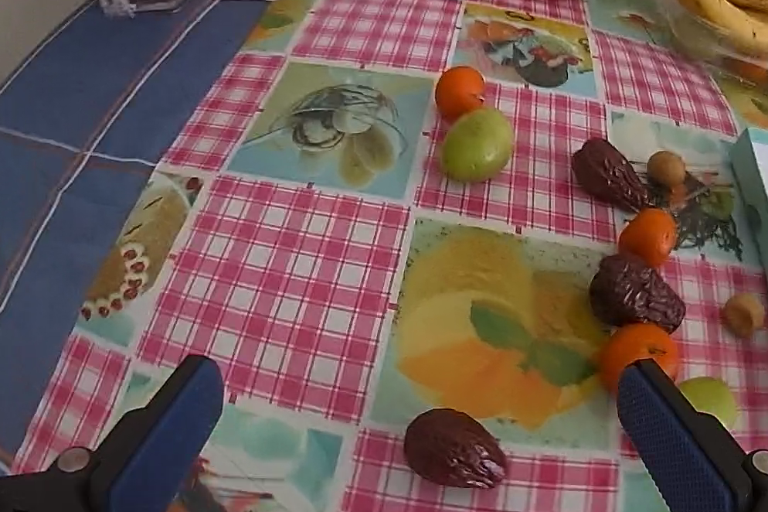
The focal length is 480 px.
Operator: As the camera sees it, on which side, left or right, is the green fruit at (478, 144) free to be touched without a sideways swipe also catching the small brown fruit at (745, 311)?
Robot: Left
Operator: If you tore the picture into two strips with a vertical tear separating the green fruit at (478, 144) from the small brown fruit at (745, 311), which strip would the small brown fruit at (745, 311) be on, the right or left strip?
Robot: Right
